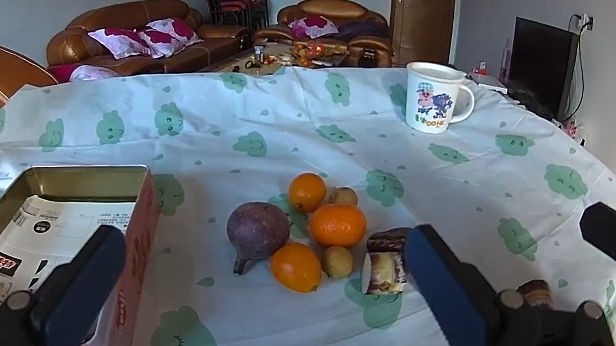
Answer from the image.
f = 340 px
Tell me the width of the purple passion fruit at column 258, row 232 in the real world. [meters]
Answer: 0.047
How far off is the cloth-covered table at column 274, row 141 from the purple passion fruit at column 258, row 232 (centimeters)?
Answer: 23.1
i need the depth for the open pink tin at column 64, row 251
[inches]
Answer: 10.0
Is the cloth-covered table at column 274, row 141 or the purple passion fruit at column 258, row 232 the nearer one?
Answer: purple passion fruit
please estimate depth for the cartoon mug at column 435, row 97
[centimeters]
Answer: 47.1
